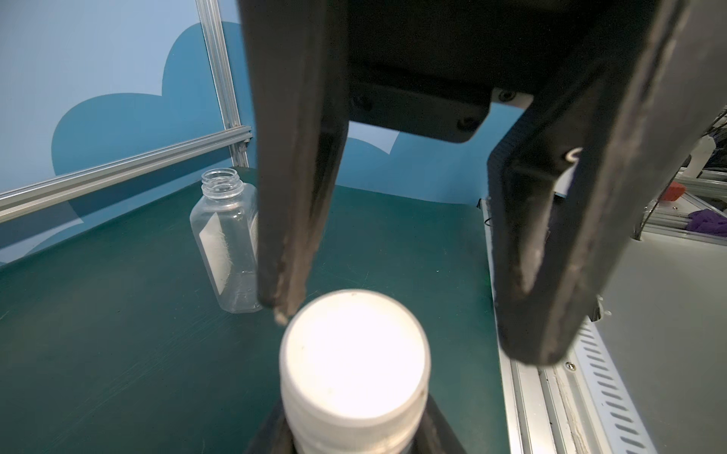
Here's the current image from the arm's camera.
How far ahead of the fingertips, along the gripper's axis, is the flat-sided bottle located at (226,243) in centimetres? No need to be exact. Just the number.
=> 17
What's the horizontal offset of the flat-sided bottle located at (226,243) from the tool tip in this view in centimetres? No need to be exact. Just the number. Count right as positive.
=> -14
